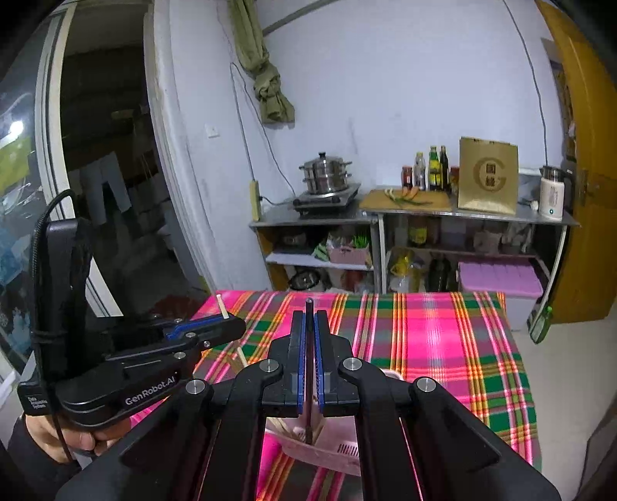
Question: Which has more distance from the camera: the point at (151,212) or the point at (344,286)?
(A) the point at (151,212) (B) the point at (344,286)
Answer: A

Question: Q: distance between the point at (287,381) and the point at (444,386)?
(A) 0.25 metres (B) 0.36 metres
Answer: B

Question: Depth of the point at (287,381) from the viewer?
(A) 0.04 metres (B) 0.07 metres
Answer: B

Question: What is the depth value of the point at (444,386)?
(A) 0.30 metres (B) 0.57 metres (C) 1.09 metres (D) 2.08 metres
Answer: A

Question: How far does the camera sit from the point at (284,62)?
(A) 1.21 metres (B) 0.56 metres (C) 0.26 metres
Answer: A

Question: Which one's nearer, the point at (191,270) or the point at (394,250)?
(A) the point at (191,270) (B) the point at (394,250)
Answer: B

